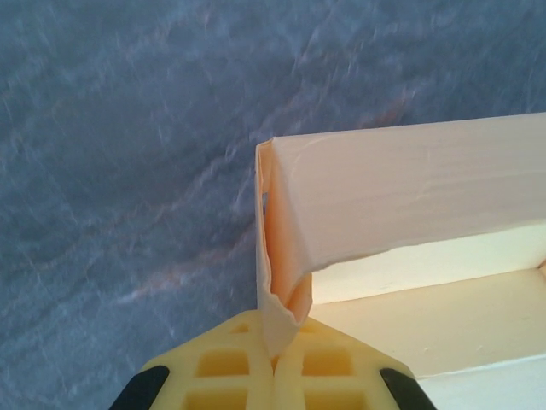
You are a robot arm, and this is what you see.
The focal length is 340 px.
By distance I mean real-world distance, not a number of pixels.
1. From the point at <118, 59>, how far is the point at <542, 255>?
22.3 cm
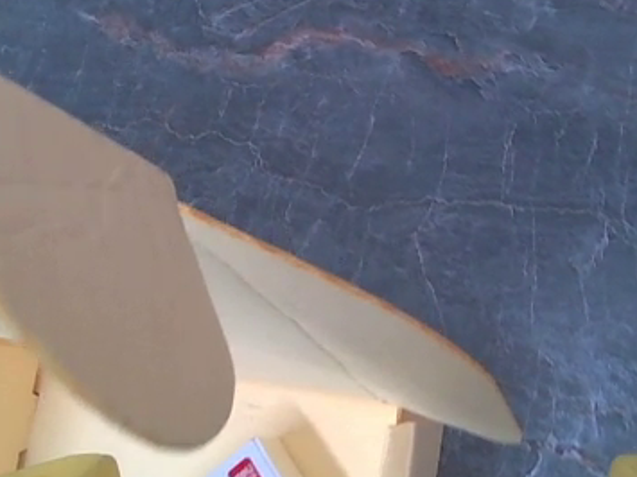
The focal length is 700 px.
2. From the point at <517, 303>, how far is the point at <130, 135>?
15.6 cm
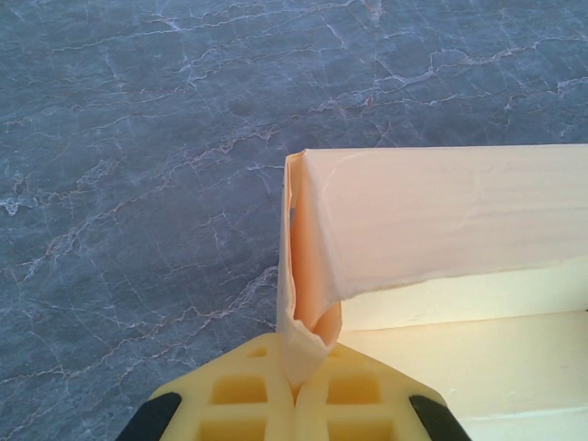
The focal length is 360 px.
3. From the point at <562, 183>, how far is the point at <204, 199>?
14.4 cm
